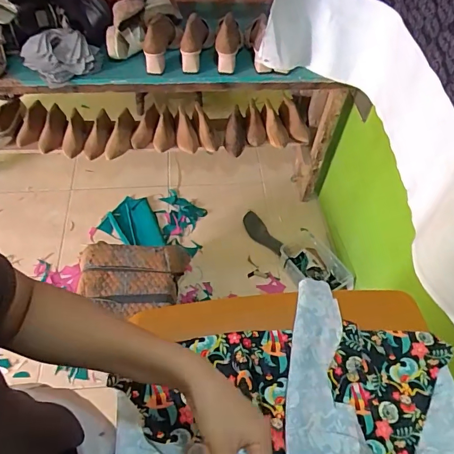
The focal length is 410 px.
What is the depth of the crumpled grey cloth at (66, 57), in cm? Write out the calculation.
Opposite edges: (23, 65), (85, 38)
True span across the view ≈ 18.7 cm
Span in pixels = √((85 - 23)² + (65 - 38)²) = 68 px
Depth = focal length · true span / span in pixels = 410 · 18.7 / 68 = 112.8 cm
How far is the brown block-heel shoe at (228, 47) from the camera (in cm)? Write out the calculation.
Opposite edges: (228, 12), (228, 74)
True span across the view ≈ 17.4 cm
Span in pixels = 74 - 12 = 62 px
Depth = focal length · true span / span in pixels = 410 · 17.4 / 62 = 115.1 cm
